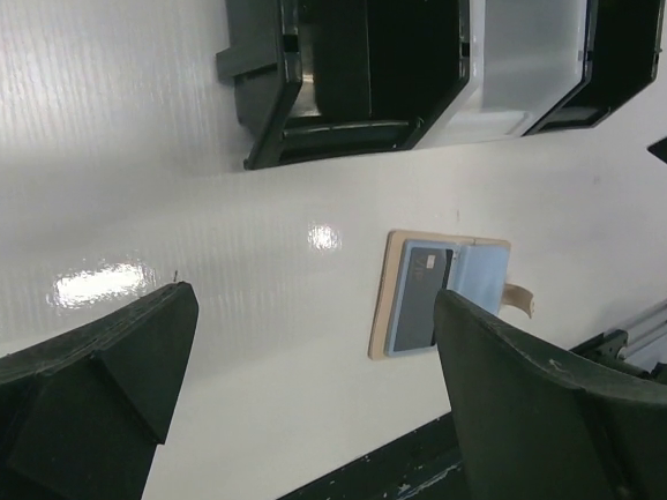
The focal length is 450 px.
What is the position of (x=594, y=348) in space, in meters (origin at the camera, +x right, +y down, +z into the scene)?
(0.333, 0.125, 0.576)

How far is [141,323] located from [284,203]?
0.190 m

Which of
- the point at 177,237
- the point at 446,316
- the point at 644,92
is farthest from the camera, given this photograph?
the point at 644,92

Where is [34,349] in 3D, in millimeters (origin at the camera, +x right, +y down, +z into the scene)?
(-60, 20, 89)

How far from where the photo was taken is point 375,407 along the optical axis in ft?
1.235

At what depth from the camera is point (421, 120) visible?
278mm

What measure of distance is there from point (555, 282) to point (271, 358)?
0.347 m

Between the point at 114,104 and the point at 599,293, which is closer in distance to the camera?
the point at 114,104

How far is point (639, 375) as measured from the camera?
1.757ft

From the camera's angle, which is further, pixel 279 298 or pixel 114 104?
pixel 279 298

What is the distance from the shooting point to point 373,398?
373 mm

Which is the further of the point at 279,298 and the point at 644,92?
the point at 644,92

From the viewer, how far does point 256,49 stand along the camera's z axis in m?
0.205

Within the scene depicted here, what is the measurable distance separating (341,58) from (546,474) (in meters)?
0.271

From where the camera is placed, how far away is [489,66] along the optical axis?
36.2cm

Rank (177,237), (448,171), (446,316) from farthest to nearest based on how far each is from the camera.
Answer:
(448,171)
(177,237)
(446,316)

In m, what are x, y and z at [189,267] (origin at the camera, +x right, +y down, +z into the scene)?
(-0.084, 0.010, 0.263)

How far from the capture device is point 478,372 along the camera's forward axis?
0.343 ft

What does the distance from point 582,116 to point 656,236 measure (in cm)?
33.9

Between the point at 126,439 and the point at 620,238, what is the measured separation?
24.52 inches

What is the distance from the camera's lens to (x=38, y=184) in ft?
0.696

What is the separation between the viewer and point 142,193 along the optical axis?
0.239 meters
